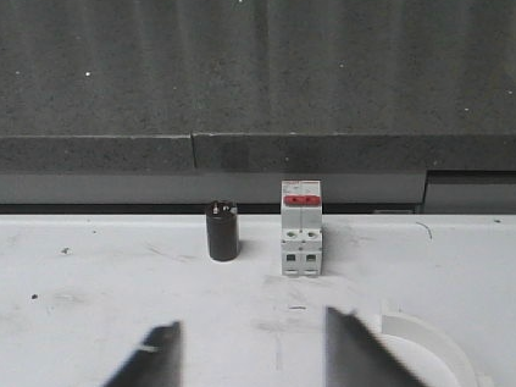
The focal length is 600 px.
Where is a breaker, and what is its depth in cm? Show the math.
Location: (300, 203)
Edge pixels: (301, 181), (301, 274)
Size in pixels = 274 - 181 = 93 px
True size ≈ 8.3 cm
Depth = focal length * true size / size in pixels = 600 * 8.3 / 93 = 53.5 cm
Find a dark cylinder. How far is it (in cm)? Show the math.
Location: (221, 213)
Edge pixels: (220, 200), (223, 260)
Size in pixels = sqrt((223 - 220)^2 + (260 - 200)^2) = 60 px
True size ≈ 5.8 cm
Depth = focal length * true size / size in pixels = 600 * 5.8 / 60 = 58.0 cm
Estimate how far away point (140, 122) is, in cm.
59.7
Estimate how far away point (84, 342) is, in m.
0.490
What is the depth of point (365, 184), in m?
0.601
